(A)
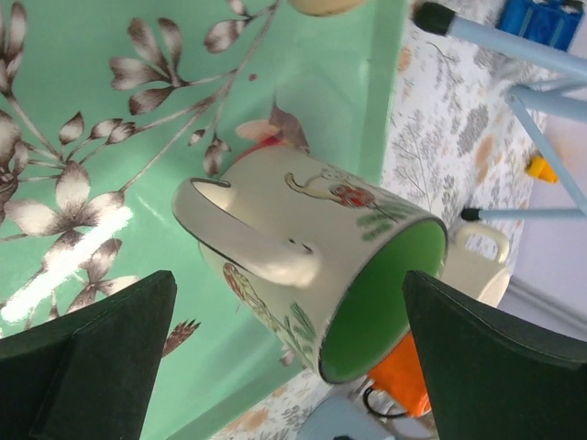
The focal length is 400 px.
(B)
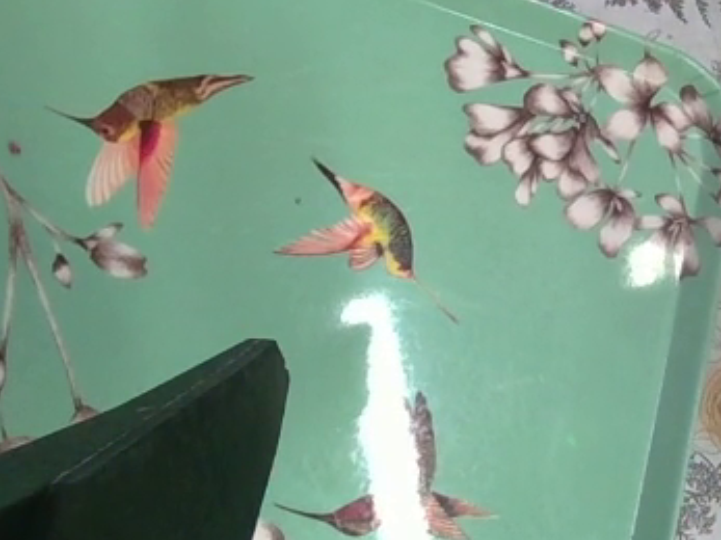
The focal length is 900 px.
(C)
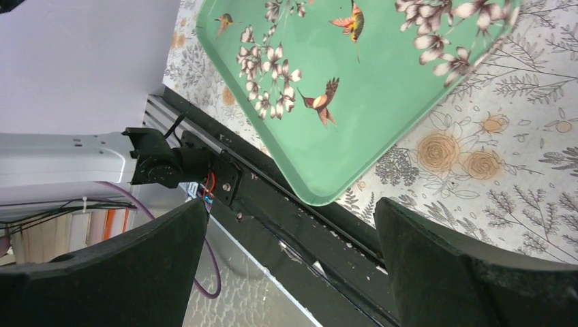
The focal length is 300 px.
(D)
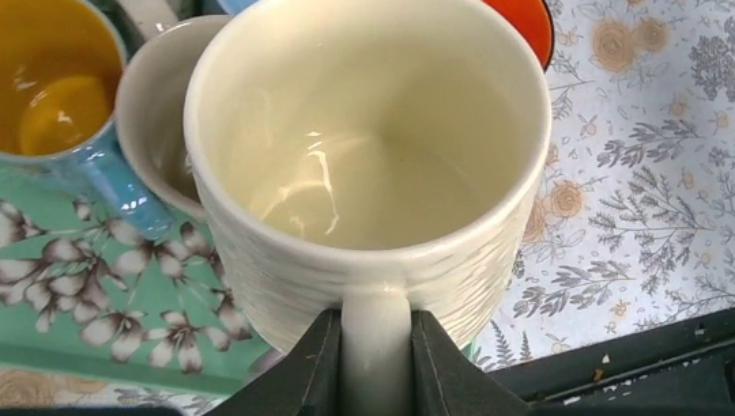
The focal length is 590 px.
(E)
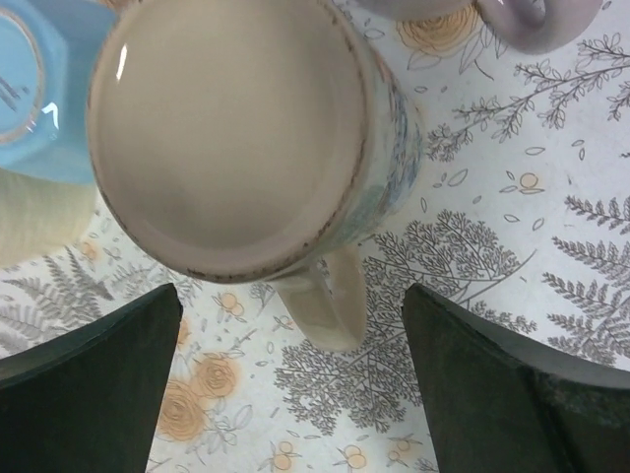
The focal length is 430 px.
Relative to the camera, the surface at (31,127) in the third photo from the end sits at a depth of 0.595 meters.
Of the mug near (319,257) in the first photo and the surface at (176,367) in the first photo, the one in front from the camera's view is the mug near (319,257) in the first photo.
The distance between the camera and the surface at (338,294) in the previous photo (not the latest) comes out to 0.136 meters.
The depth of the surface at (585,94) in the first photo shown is 0.528 meters.
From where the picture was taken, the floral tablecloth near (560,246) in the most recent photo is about 0.210 meters away.
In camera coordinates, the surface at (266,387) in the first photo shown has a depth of 0.358 meters.
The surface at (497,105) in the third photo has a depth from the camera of 0.266 meters.
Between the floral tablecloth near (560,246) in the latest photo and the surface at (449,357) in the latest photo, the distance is 0.134 meters.
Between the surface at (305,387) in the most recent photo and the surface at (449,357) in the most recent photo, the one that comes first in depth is the surface at (449,357) in the most recent photo.
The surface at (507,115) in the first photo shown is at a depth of 0.484 meters.
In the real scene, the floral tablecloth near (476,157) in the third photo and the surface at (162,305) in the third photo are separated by 0.287 meters, point to point.
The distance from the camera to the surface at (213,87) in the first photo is 0.207 meters.
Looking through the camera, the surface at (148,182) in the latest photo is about 0.104 meters away.
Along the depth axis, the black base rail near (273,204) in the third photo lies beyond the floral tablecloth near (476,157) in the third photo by 0.172 meters.
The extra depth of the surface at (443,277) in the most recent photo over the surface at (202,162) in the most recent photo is 0.125 meters.
